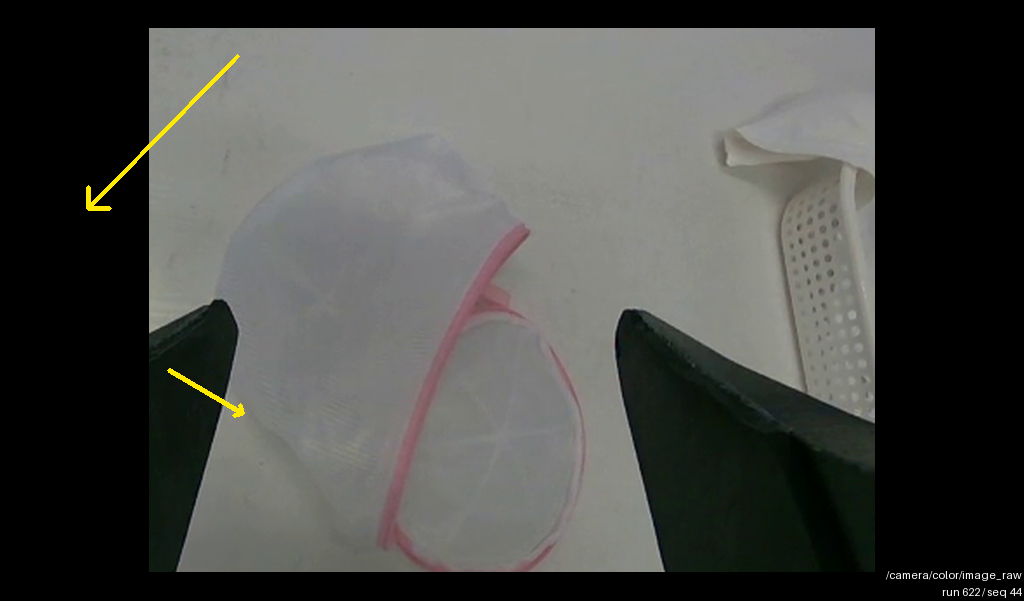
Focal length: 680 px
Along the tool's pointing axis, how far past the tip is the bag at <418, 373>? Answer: 121 millimetres
